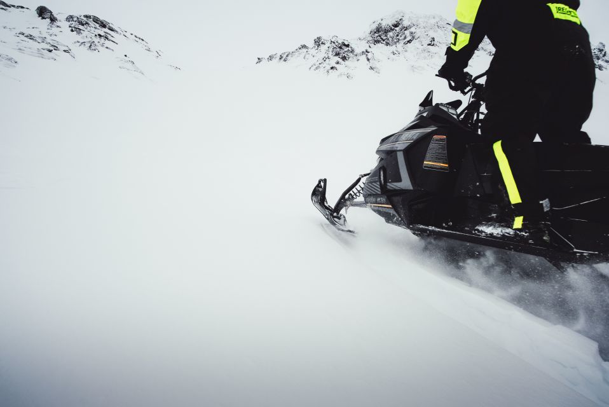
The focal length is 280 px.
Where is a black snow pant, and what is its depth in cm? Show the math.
Pixel: (536, 111)
Opposite edges: (513, 226), (565, 21)
Size in pixels = √((565 - 513)² + (226 - 21)²) = 211 px
Actual size ≈ 95.2 cm
Depth = focal length · actual size / size in pixels = 280 · 95.2 / 211 = 126.3 cm
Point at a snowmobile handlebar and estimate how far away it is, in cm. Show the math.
Pixel: (469, 82)
Opposite edges: (436, 75), (483, 84)
Size in pixels = √((483 - 436)² + (84 - 75)²) = 48 px
Actual size ≈ 28.2 cm
Depth = focal length · actual size / size in pixels = 280 · 28.2 / 48 = 164.5 cm
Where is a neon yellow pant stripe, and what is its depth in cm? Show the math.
Pixel: (508, 180)
Opposite edges: (497, 142), (521, 227)
Size in pixels = √((521 - 497)² + (227 - 142)²) = 88 px
Actual size ≈ 40.3 cm
Depth = focal length · actual size / size in pixels = 280 · 40.3 / 88 = 128.2 cm
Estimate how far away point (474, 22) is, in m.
1.332
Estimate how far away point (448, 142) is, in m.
1.533
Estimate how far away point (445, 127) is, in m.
1.551
